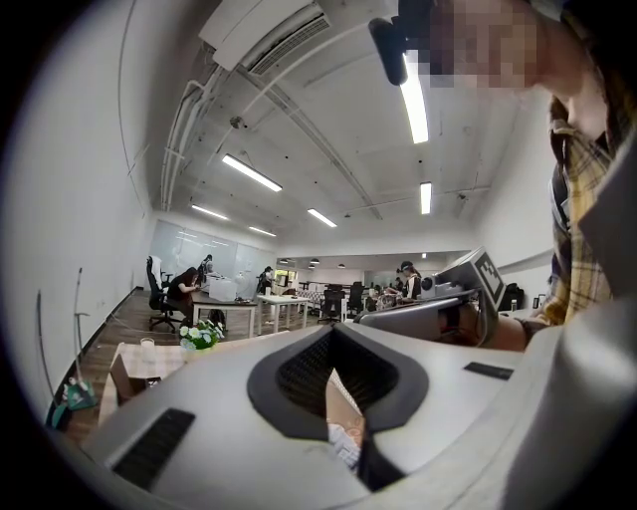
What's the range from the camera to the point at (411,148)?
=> It's 2.10 meters away.
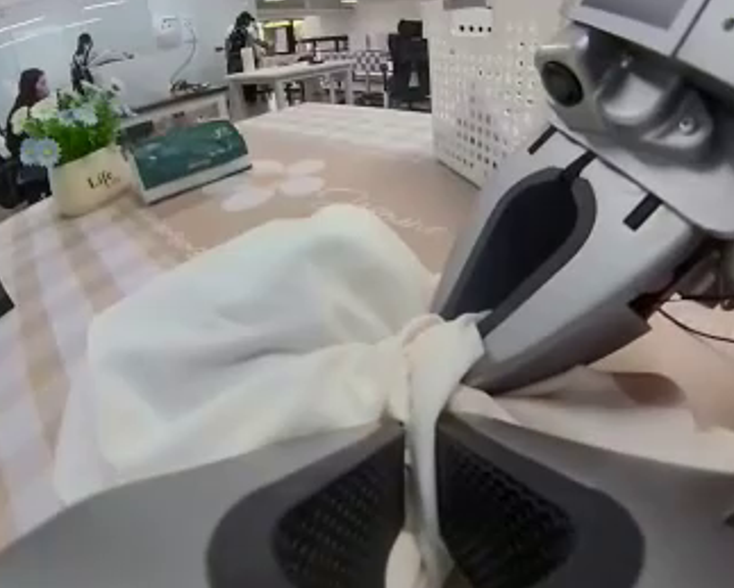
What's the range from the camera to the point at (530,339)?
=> It's 0.11 meters away.
